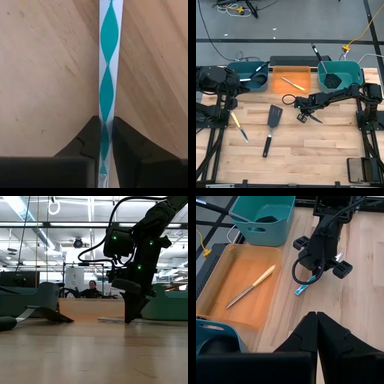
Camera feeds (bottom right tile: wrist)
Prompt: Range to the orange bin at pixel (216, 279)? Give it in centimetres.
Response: That's 53.9 centimetres.

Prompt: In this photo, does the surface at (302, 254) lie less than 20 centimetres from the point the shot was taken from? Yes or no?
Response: No.

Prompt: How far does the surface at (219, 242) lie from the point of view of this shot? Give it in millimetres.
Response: Roughly 1932 millimetres.

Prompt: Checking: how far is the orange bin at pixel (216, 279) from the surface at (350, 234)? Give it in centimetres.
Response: Best guess: 49.3 centimetres.

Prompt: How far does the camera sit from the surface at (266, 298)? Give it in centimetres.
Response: 52.4 centimetres or so.

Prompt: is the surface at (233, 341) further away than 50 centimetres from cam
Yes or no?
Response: No.

